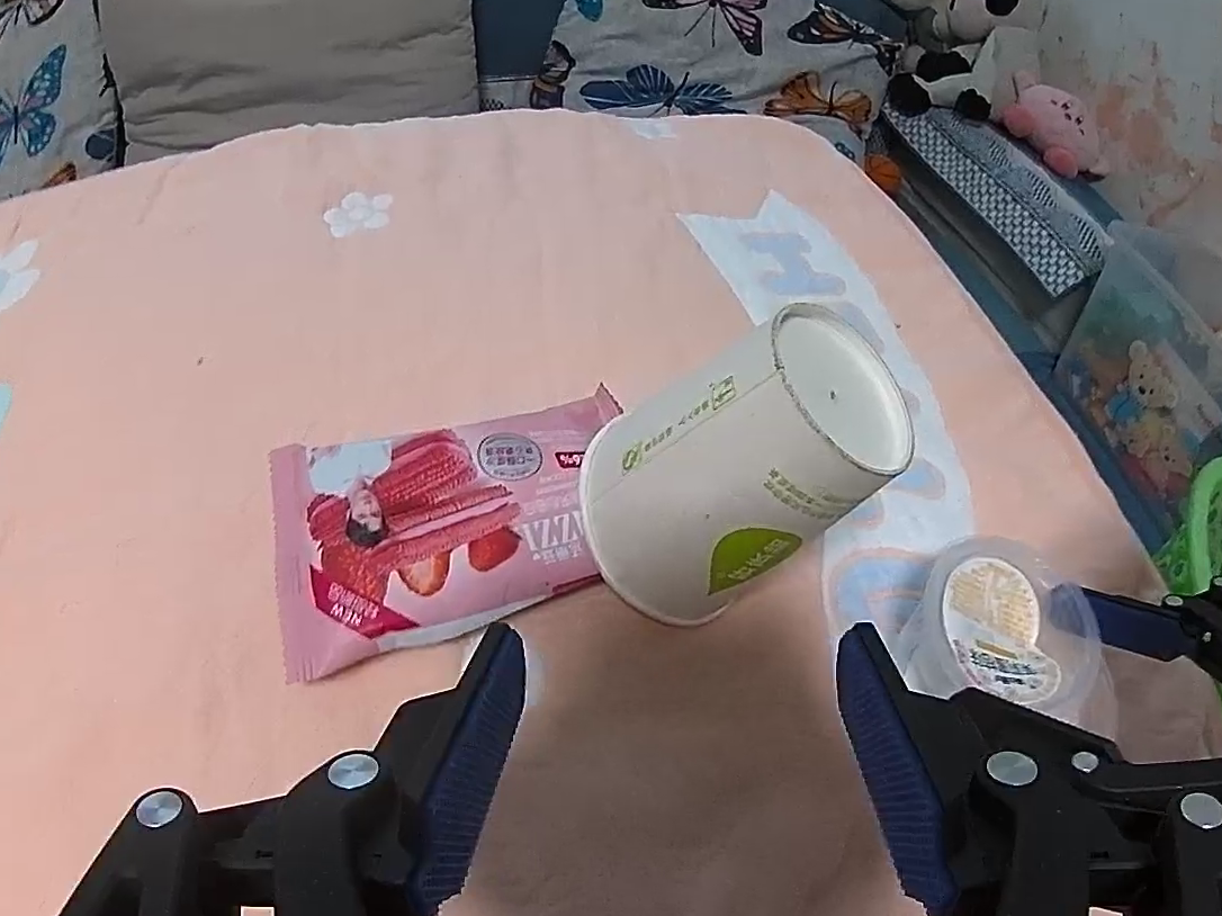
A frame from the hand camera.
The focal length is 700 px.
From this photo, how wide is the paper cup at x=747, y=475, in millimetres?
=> ~55 millimetres
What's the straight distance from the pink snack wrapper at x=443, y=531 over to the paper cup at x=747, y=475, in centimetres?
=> ~8.9 centimetres
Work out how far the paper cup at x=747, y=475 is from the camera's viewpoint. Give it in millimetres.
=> ~168 millimetres
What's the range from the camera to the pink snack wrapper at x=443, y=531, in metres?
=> ~0.192 metres
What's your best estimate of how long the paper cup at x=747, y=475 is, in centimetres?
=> ~10.1 centimetres
